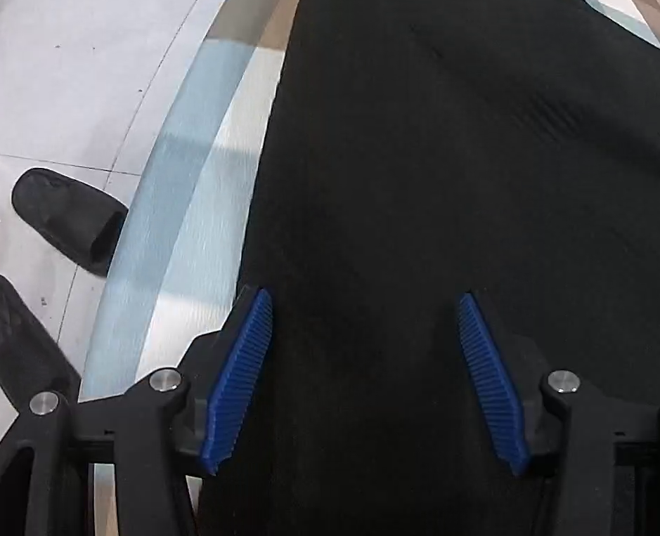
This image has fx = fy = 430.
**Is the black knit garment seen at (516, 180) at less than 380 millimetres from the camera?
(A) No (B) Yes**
(B) Yes

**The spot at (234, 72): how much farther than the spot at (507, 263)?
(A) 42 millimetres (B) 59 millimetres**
(A) 42 millimetres

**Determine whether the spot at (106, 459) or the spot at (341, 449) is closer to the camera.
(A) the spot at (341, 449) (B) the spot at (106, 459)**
(B) the spot at (106, 459)

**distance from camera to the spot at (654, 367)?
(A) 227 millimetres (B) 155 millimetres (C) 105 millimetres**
(B) 155 millimetres

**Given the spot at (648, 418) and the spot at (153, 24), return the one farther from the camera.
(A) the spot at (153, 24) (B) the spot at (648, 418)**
(A) the spot at (153, 24)

